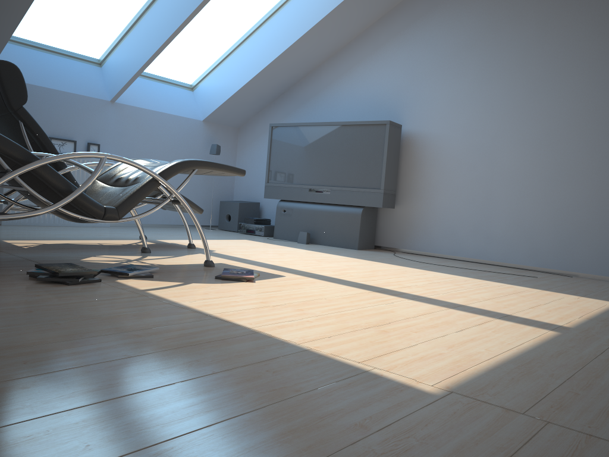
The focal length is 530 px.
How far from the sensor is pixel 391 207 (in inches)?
235

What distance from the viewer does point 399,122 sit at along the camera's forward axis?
6108mm

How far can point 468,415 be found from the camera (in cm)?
129

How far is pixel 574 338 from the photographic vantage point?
224 centimetres

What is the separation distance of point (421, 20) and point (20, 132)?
14.2 feet

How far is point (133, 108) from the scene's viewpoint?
6.54 meters

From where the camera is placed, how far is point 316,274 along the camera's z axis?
364cm

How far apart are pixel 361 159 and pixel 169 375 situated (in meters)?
4.79

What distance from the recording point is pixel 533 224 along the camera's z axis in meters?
5.13

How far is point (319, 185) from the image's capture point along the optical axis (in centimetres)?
627

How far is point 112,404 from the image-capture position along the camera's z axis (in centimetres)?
119

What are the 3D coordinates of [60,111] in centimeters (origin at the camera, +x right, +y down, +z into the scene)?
(-272, -130, 587)

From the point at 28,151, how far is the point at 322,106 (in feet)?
15.2

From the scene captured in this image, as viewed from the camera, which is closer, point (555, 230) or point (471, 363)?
point (471, 363)

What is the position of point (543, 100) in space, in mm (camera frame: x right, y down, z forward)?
(2309, -1236, 5088)

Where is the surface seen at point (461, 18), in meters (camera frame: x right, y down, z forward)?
(1.68, -2.25, 5.64)

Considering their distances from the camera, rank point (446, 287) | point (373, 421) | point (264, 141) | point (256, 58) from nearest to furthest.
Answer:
point (373, 421) → point (446, 287) → point (256, 58) → point (264, 141)

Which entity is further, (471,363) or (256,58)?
(256,58)

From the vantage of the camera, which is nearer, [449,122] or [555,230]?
[555,230]

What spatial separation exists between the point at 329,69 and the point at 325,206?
188 cm

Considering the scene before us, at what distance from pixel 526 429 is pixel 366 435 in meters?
0.40

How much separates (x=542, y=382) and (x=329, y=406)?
74cm

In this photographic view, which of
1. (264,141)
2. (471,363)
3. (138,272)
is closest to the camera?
(471,363)
